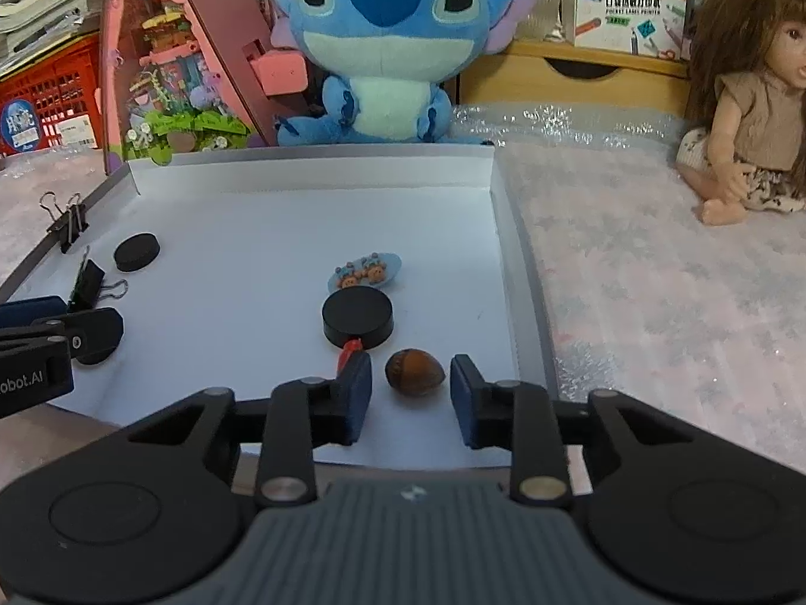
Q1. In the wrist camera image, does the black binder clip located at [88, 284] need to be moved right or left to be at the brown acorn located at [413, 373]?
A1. Right

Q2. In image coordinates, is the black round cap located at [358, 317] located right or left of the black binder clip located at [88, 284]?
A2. Right

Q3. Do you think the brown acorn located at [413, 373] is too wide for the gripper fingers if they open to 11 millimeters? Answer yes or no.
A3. Yes

